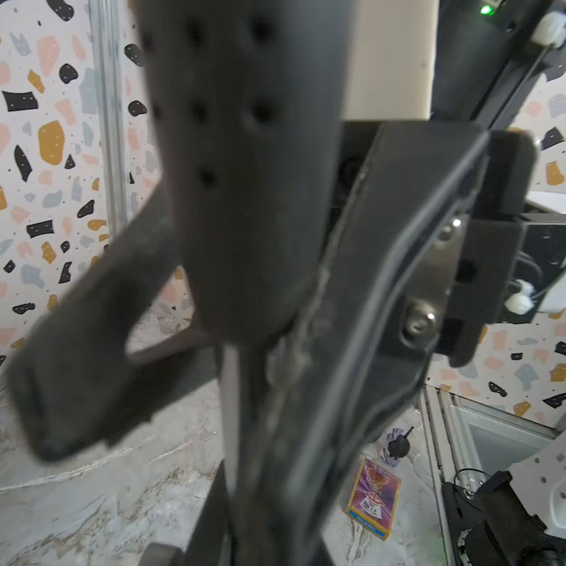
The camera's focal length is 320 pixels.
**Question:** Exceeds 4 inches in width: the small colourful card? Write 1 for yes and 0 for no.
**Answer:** 0

